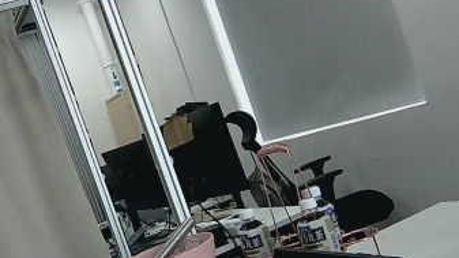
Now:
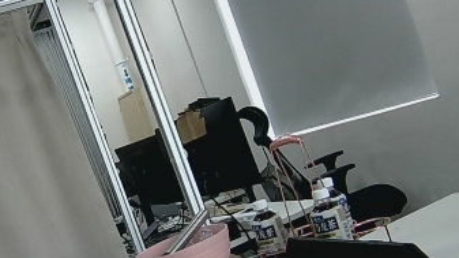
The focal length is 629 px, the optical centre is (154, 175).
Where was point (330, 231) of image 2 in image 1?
[317, 242]
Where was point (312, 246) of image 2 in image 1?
[299, 257]
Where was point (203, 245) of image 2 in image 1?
[188, 255]
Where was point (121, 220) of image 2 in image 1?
[107, 225]
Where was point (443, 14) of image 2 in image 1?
[431, 20]
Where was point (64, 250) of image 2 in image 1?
[48, 256]
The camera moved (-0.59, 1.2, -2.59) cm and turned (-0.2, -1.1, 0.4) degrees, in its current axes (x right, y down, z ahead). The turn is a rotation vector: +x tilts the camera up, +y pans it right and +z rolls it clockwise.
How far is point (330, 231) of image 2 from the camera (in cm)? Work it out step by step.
In image 1: (317, 242)
Lens distortion: small
Corrected for the turn = (317, 242) rotated by (0.2, 1.1, -0.4) degrees = (330, 239)
Shift in y = 239 - 231 = 8 px, too small to triangulate
Depth by eye ≈ 114.2 cm
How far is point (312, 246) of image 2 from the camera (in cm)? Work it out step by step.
In image 1: (299, 257)
Lens distortion: small
Corrected for the turn = (299, 257) rotated by (0.2, 1.1, -0.4) degrees = (312, 254)
Shift in y = 254 - 246 = 8 px, too small to triangulate
Depth by eye ≈ 110.1 cm
